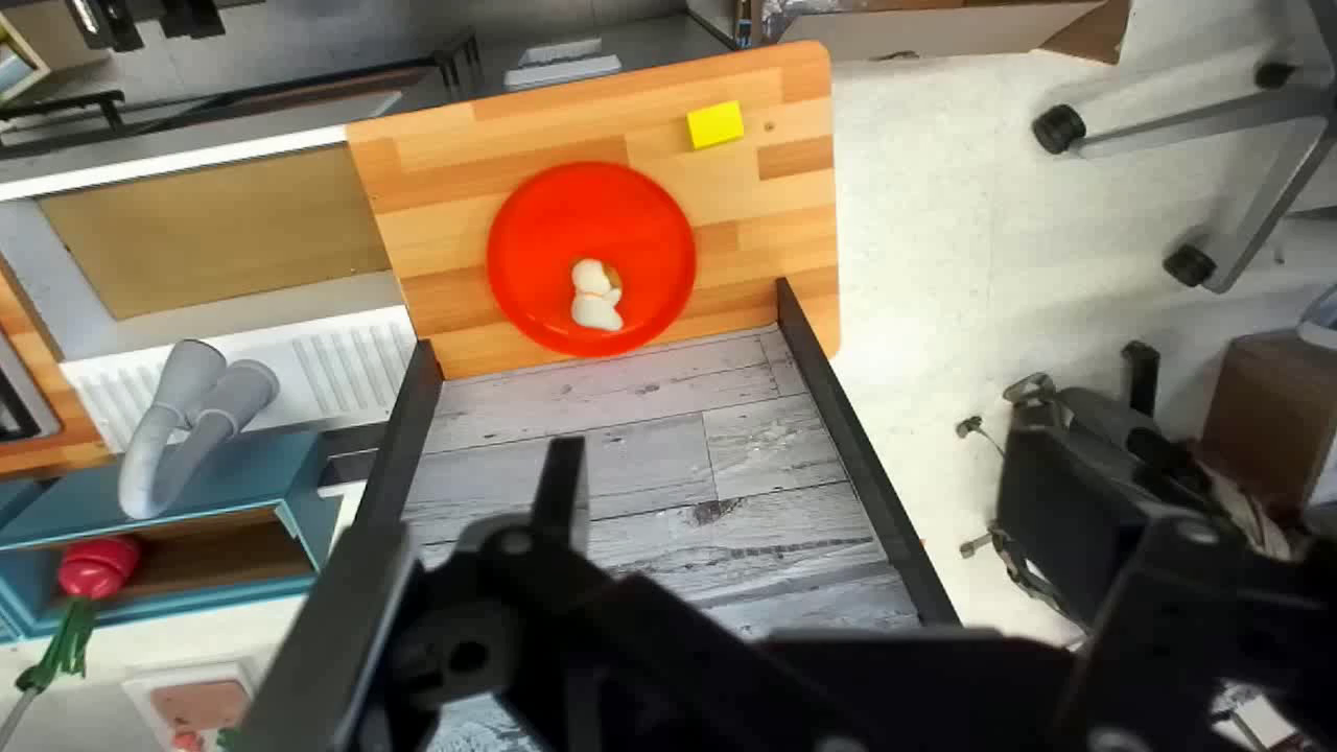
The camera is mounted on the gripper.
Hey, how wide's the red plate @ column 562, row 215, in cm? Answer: That'd be about 17.9 centimetres.
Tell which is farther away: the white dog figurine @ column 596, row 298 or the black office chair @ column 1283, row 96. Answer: The black office chair is deeper.
